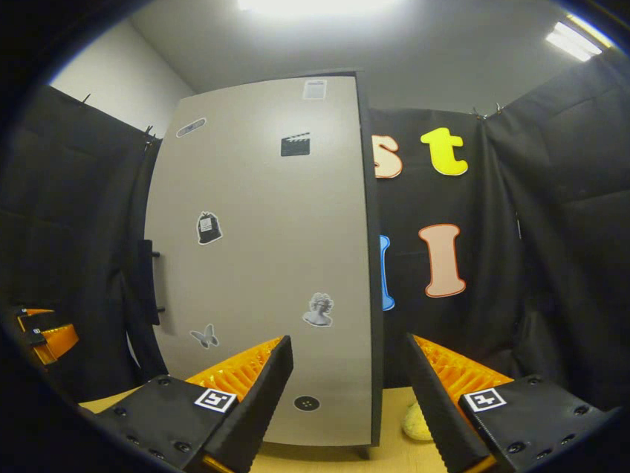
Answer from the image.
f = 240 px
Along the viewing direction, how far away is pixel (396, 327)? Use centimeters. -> 77.1 cm
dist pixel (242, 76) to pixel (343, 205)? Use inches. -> 95.7 in
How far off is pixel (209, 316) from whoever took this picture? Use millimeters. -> 309 mm
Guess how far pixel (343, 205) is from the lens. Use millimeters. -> 304 mm
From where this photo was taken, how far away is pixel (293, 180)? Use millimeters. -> 320 mm
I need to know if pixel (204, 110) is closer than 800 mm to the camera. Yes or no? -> Yes
